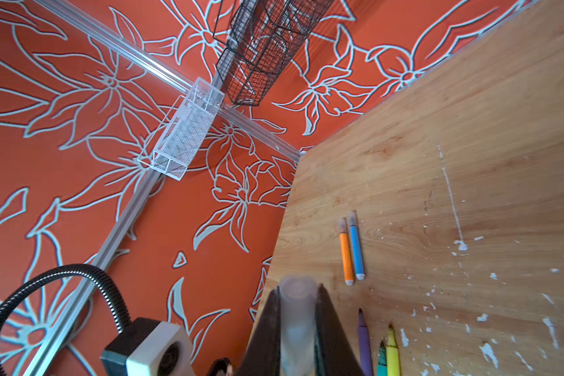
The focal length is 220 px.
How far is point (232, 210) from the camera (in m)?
0.753
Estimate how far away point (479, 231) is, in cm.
28.2
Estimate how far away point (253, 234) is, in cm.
77.0
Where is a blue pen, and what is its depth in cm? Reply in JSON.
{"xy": [357, 254], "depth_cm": 42.1}
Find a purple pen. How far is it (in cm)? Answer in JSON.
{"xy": [363, 336], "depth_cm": 33.9}
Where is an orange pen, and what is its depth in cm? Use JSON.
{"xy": [348, 274], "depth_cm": 41.7}
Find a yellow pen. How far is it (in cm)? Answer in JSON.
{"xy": [392, 350], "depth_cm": 29.6}
